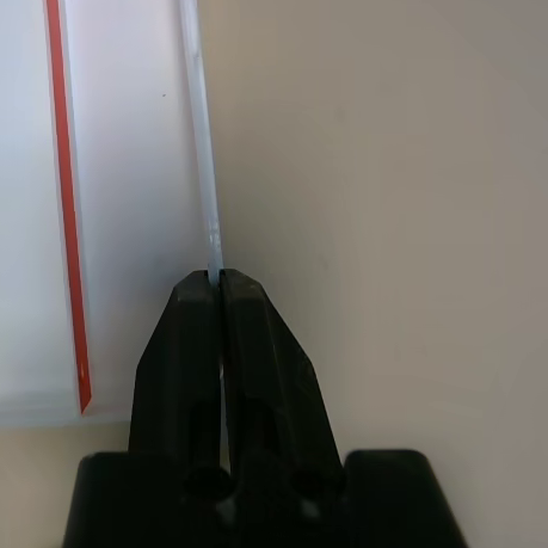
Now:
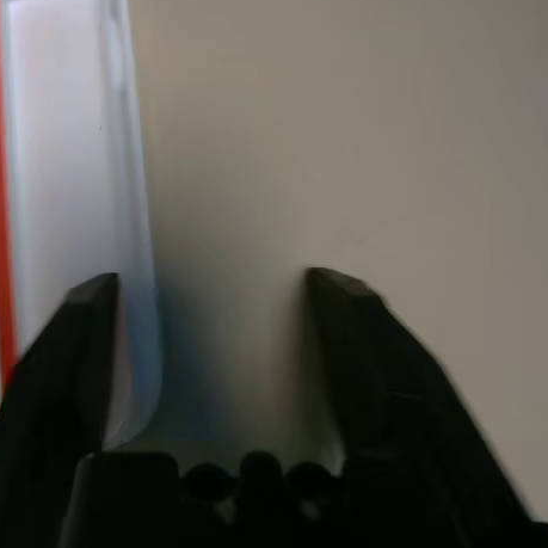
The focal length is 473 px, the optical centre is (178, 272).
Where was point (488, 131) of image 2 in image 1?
out of view
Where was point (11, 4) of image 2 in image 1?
out of view
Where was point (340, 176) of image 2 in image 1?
out of view
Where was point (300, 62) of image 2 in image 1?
out of view
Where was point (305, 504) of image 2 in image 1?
on the gripper
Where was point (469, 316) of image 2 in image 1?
out of view
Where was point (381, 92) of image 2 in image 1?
out of view
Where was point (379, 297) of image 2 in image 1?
on the gripper
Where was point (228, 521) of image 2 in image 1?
on the gripper
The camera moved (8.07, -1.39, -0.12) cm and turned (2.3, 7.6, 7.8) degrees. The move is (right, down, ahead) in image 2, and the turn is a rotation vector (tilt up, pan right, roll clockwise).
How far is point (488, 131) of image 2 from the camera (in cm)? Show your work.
Match in image 1: out of view, so can't triangulate
Estimated depth ≈ 12.2 cm
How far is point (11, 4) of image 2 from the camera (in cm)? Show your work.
Match in image 1: out of view, so can't triangulate
Estimated depth ≈ 13.9 cm
